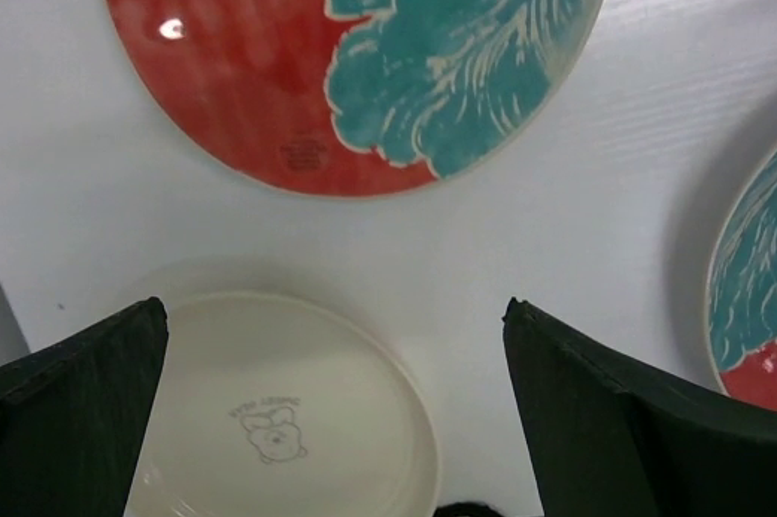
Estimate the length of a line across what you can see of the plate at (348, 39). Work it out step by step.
Actual span ≈ 20.5 cm
Edges: (121, 40), (585, 40)
Span in pixels = 585 - 121 = 464 px
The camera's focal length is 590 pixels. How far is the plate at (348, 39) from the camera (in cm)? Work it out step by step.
Depth = focal length * actual span / span in pixels = 590 * 20.5 / 464 = 26.1 cm
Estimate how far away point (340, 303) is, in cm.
31.3
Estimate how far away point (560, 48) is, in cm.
24.1
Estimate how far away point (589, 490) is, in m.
0.096
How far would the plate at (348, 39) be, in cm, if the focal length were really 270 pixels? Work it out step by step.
Depth = focal length * actual span / span in pixels = 270 * 20.5 / 464 = 11.9 cm
